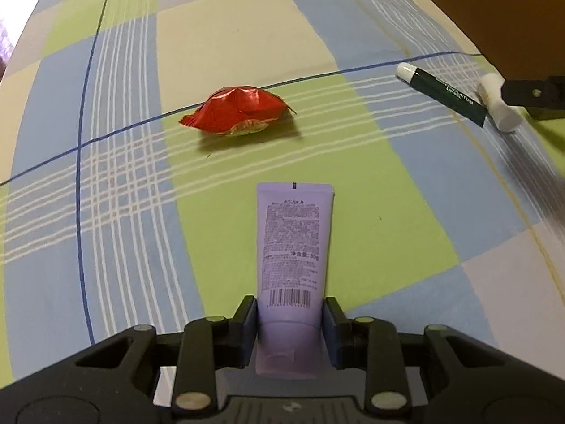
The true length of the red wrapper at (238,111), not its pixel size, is 0.066 m.
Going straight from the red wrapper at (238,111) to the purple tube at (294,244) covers 0.092 m.
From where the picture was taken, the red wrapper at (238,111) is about 0.193 m away.
